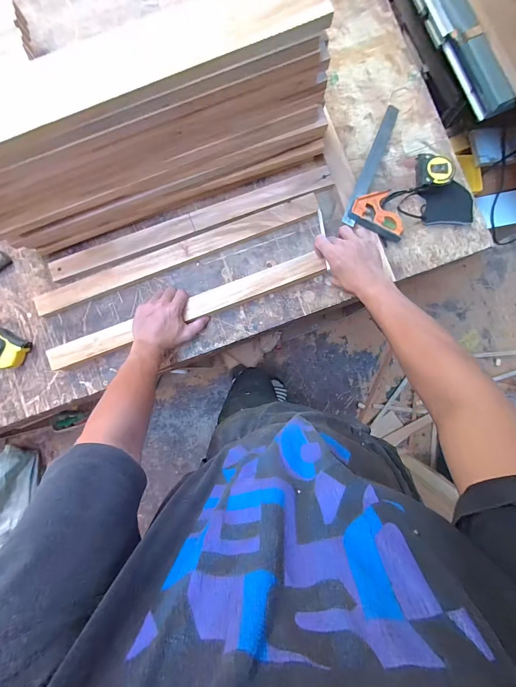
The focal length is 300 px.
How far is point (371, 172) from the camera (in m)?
0.582
